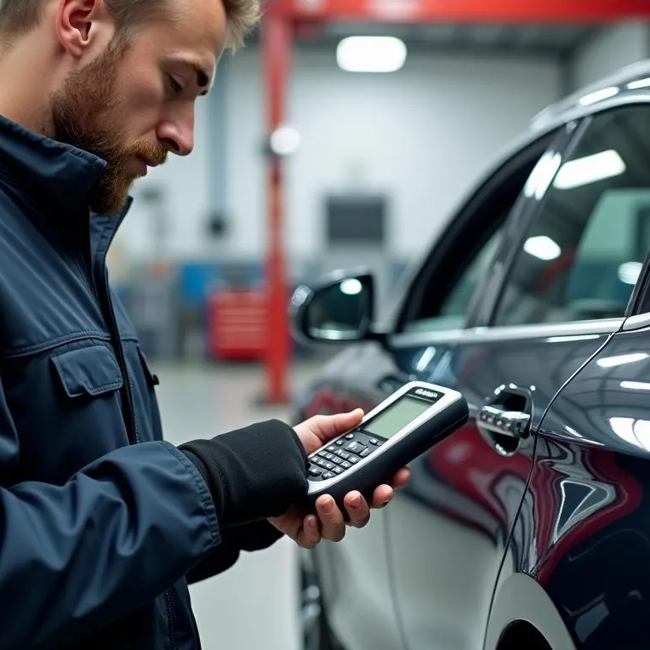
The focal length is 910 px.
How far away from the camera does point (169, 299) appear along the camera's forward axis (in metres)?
13.2

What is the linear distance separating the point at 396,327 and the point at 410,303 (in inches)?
2.6

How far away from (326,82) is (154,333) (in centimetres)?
464

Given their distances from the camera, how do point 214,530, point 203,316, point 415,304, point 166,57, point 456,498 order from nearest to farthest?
1. point 214,530
2. point 166,57
3. point 456,498
4. point 415,304
5. point 203,316

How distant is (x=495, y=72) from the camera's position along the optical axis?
14.3m

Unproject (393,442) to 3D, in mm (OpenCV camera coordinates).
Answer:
(85, 147, 1143)

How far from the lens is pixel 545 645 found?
1.16 metres

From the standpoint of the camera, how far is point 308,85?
13947 mm

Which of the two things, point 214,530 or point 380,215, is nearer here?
point 214,530

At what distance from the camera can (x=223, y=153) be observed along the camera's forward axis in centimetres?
1376

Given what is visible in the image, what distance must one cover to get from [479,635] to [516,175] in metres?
1.00

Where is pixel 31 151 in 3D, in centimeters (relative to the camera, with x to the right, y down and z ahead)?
(-32, -19, 97)

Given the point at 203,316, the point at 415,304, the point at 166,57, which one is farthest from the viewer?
the point at 203,316

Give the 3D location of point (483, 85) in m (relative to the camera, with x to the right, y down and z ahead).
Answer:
(2.48, -3.74, 14.22)

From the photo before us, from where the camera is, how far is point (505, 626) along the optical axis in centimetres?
120

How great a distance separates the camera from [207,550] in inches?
35.1

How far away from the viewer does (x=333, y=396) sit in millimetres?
2242

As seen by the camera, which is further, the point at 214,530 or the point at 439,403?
the point at 439,403

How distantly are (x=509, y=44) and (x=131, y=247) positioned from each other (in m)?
6.60

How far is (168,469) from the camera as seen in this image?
90 cm

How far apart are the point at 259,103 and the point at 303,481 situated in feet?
44.1

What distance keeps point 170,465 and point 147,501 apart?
50mm

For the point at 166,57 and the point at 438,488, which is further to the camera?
the point at 438,488
